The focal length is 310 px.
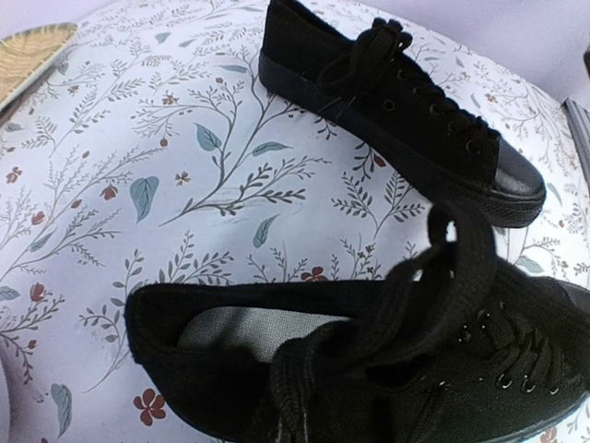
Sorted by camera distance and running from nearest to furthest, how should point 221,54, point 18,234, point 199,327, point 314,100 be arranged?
1. point 199,327
2. point 18,234
3. point 314,100
4. point 221,54

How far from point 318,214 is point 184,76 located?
0.586 ft

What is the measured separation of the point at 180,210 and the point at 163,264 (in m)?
0.03

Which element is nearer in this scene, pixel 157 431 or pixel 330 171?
pixel 157 431

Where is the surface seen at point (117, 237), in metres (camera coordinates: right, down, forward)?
(-0.100, 0.012, 0.161)

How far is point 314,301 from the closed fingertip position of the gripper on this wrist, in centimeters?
2.7

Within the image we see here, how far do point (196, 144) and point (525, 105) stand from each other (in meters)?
0.39

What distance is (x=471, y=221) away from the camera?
0.07 m

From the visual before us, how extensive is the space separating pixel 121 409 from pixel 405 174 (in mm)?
217

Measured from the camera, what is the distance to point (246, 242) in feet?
0.56

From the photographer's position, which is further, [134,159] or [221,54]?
[221,54]

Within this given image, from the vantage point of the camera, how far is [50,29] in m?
0.25

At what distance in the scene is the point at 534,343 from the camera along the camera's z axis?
10.5 centimetres

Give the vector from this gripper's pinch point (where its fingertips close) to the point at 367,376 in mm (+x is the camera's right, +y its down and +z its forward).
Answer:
(24, -1, -3)

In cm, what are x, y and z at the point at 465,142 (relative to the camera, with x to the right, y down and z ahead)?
(10.7, -4.6, 17.1)

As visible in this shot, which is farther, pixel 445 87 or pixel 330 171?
pixel 445 87

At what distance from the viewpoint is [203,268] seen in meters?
0.16

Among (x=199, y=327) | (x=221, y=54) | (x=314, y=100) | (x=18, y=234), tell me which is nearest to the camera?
(x=199, y=327)

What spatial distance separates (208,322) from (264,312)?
0.02 meters

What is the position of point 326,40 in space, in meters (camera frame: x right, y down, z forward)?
(0.023, -0.119, 0.188)

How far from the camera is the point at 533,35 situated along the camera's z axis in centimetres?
32.7

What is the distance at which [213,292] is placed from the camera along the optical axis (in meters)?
0.09

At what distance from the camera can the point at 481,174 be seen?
168 mm

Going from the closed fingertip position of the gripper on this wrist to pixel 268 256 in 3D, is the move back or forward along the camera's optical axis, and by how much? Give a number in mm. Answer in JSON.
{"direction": "forward", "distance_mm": 73}

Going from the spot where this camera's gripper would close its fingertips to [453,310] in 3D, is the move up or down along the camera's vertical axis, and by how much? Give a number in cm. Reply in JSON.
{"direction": "up", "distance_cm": 2.6}

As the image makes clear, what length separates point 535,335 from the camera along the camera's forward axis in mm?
107

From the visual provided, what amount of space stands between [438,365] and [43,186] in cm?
24.7
